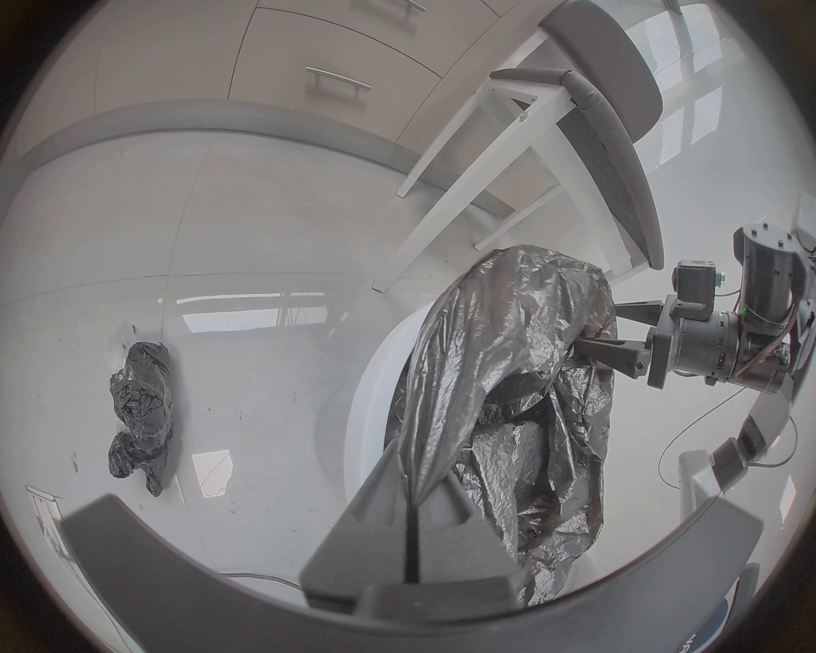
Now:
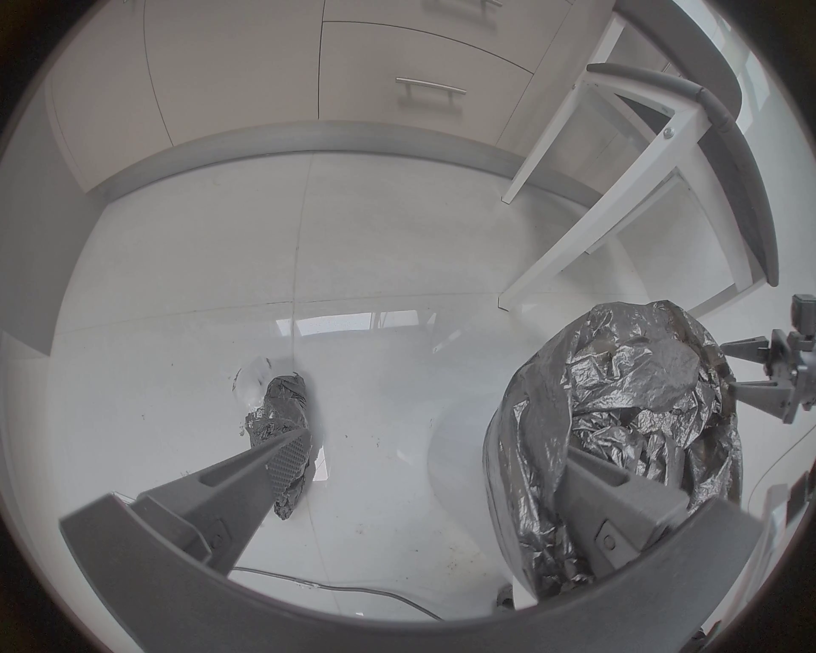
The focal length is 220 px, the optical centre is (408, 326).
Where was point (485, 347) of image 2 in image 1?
[355, 325]
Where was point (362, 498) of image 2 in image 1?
[231, 476]
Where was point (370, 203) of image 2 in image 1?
[260, 184]
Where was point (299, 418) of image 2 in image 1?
[158, 385]
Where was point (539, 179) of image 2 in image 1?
[439, 179]
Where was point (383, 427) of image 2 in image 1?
[246, 401]
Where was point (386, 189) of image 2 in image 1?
[279, 173]
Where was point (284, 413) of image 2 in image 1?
[143, 377]
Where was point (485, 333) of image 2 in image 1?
[357, 311]
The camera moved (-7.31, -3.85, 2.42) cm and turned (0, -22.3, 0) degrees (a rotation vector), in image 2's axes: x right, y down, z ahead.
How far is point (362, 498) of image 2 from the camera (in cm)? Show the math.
Match in image 1: (231, 476)
Lens distortion: too large to triangulate
Depth: about 24.2 cm
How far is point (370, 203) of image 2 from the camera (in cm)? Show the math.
Match in image 1: (260, 184)
Lens distortion: too large to triangulate
Depth: about 43.0 cm
